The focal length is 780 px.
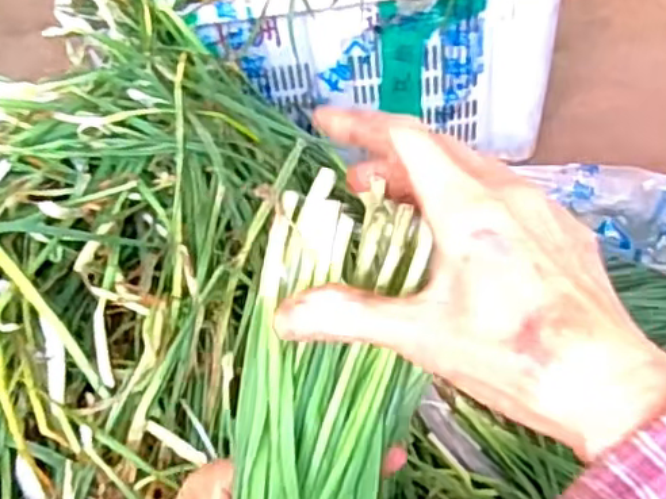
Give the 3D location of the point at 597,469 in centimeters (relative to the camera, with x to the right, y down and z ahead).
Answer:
(8.0, 6.6, 23.9)

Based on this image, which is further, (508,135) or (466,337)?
(508,135)

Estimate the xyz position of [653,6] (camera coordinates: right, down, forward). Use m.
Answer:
(0.693, -0.527, 1.654)

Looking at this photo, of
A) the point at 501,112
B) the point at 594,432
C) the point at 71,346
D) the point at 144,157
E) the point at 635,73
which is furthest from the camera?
the point at 635,73

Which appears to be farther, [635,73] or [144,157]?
[635,73]

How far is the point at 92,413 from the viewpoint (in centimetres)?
62.2

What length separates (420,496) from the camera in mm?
725

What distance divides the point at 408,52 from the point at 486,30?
0.362 feet

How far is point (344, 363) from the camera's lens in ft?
1.04

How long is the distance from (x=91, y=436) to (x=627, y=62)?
1.20 m

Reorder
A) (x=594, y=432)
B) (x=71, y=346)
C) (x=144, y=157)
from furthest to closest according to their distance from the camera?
1. (x=144, y=157)
2. (x=71, y=346)
3. (x=594, y=432)

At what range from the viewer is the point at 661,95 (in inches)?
52.84

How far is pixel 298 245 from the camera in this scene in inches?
12.46

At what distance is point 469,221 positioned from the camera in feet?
0.90

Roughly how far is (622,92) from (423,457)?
2.957 ft

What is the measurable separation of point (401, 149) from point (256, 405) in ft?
0.38

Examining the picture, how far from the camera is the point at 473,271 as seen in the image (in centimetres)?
26.8

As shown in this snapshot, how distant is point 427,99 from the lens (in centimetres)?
111.4

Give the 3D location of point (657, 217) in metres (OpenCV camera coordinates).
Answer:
(0.376, -0.038, 0.901)

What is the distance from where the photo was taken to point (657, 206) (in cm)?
89.8

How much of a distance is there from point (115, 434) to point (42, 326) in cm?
10.4

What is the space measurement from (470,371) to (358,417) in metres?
0.07

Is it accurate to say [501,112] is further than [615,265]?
Yes
